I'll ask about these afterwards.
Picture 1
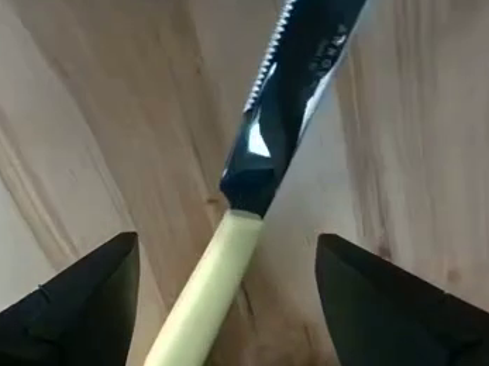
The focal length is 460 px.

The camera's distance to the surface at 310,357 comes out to 182 millimetres.
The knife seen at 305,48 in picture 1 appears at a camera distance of 102 millimetres.
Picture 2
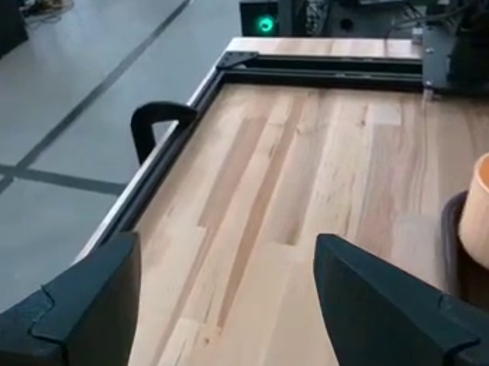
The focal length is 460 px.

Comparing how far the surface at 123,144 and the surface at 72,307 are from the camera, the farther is the surface at 123,144.
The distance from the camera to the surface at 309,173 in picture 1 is 142 millimetres.
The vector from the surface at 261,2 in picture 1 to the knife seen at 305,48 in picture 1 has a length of 22 millimetres.
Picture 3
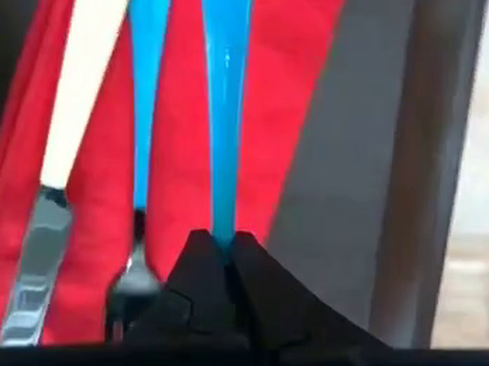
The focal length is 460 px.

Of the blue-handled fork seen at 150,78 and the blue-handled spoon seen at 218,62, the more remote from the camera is the blue-handled fork.
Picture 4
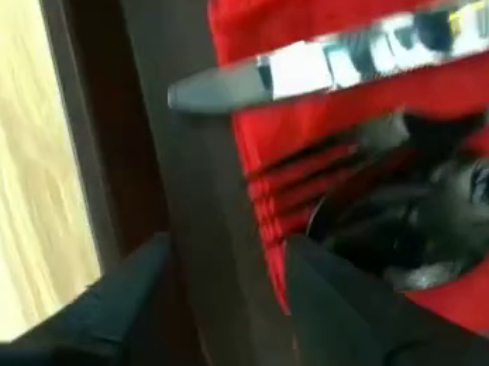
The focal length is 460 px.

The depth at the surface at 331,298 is 82 millimetres.
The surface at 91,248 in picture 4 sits 163 millimetres from the camera.
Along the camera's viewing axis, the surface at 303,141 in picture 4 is 141 millimetres out.
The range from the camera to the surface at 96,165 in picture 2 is 2097 millimetres.
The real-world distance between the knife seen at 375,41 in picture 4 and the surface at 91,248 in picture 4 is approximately 118 millimetres.
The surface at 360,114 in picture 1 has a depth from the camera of 134 millimetres.
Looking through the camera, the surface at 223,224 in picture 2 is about 517 millimetres away.
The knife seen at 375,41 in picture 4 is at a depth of 136 millimetres.
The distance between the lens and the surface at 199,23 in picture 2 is 3299 millimetres.
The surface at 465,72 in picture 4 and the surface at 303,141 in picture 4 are 49 millimetres apart.
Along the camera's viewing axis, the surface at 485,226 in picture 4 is 133 millimetres out.
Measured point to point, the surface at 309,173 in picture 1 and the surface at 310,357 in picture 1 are 82 millimetres apart.
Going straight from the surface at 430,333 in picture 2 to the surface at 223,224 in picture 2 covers 452 millimetres.
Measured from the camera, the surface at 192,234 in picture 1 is 148 millimetres away.
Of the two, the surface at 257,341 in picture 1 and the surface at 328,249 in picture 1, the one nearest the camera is the surface at 328,249 in picture 1.
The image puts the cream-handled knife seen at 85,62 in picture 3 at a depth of 160 millimetres.
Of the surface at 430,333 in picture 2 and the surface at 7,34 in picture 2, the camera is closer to the surface at 430,333 in picture 2.
